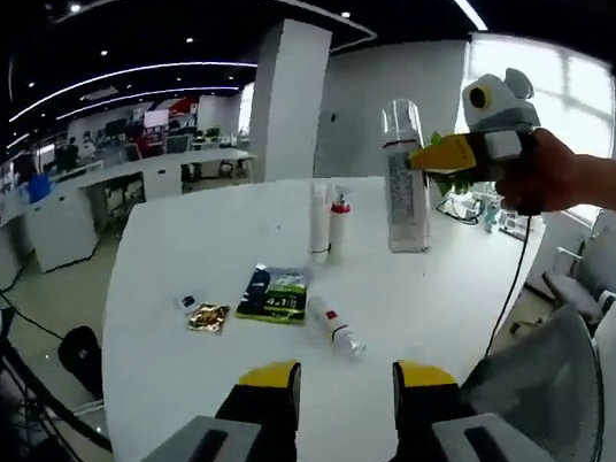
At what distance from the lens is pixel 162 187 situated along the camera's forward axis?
2008 mm

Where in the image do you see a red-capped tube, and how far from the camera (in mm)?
(337, 220), 510 mm

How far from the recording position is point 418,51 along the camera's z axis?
217.7cm

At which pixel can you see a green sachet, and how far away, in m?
[274, 294], 0.421 m

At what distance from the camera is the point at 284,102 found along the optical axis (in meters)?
2.59

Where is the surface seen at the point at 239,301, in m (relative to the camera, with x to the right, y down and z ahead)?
(-0.123, 0.121, 0.404)

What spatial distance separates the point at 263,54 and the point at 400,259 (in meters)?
3.18

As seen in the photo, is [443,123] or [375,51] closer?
[443,123]

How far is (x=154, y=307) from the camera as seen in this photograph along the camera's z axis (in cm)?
36.7

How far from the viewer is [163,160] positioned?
237.8cm

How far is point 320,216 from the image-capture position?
19.10 inches

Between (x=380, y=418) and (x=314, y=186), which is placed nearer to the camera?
(x=380, y=418)

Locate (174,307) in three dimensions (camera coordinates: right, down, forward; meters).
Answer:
(-0.246, 0.129, 0.375)

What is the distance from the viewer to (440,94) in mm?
2134

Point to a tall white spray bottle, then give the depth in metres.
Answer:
[405, 191], 0.153 metres

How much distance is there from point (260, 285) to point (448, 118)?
2.68 meters

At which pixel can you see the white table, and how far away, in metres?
(193,248), 0.568 metres

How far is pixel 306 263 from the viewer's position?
531 millimetres

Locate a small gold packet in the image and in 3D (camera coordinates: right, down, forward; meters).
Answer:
[207, 317], at (-0.171, 0.138, 0.360)

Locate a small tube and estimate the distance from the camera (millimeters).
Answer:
[340,331], 316 millimeters

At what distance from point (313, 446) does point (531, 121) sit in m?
0.40

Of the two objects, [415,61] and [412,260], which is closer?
[412,260]

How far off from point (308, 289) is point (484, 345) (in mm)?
341
